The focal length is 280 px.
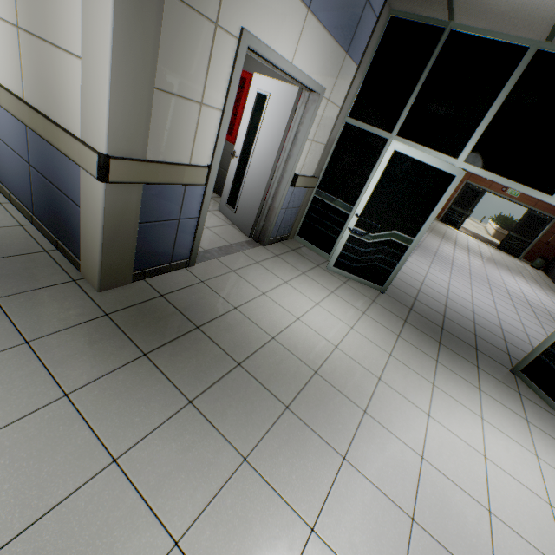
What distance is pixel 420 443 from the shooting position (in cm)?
224

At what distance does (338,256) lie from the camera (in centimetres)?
430

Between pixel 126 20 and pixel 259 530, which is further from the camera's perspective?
pixel 126 20

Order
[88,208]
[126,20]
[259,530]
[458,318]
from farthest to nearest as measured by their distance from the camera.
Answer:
[458,318], [88,208], [126,20], [259,530]

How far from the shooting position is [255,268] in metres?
3.66

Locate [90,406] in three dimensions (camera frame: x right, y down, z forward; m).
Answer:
(-1.09, 0.75, 1.62)

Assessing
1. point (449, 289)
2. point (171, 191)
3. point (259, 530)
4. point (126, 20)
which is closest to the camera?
point (259, 530)

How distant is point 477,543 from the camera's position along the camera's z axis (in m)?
1.75

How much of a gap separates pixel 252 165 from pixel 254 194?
1.39ft

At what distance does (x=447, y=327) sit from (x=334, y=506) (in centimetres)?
349

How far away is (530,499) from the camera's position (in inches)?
85.4

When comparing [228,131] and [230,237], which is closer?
[230,237]

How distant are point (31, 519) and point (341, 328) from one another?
8.97 feet

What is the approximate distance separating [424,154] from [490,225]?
30.8 meters

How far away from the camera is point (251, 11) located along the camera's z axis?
209 centimetres

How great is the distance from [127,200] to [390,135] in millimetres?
3478

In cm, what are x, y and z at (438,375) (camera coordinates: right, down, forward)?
(180, 110, 310)

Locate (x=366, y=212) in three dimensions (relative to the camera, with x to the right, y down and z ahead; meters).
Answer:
(1.26, -0.93, 3.93)

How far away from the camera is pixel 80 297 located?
7.36ft

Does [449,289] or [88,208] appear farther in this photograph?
[449,289]

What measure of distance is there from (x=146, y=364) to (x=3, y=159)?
2745 mm

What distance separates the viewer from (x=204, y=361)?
216cm

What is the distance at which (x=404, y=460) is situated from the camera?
6.74 feet
